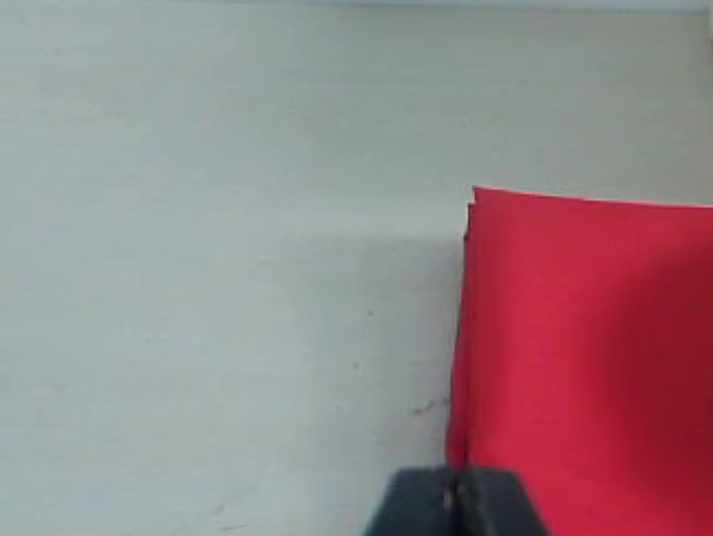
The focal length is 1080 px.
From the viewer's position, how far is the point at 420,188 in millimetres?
485

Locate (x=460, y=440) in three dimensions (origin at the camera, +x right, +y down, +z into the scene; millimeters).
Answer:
(34, 56, 353)

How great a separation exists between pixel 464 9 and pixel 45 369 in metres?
0.36

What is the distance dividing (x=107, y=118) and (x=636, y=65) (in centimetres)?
27.8

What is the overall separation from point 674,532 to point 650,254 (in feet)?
0.45

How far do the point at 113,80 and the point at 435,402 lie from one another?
29.2cm

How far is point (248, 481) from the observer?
1.142 ft

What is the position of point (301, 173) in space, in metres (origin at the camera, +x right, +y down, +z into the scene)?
(-0.025, -0.043, 0.498)

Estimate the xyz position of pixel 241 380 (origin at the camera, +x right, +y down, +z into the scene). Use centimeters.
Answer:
(-4.0, 3.9, 38.6)

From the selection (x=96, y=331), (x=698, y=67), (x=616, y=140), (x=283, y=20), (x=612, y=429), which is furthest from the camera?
(x=283, y=20)

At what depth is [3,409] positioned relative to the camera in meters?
0.38

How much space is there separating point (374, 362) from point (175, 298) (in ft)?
0.28

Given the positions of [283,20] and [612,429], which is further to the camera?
[283,20]

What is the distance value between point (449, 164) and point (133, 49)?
207 mm

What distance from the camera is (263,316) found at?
0.41 metres

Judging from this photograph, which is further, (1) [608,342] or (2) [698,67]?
(2) [698,67]

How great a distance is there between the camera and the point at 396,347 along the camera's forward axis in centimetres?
39.8

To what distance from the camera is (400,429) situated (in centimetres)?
36.4

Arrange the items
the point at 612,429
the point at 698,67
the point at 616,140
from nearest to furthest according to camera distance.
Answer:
the point at 612,429, the point at 616,140, the point at 698,67

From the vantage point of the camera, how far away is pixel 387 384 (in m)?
0.38

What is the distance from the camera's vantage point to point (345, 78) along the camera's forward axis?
22.62 inches

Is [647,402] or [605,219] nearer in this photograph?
[647,402]

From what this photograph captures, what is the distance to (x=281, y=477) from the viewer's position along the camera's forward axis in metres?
0.35
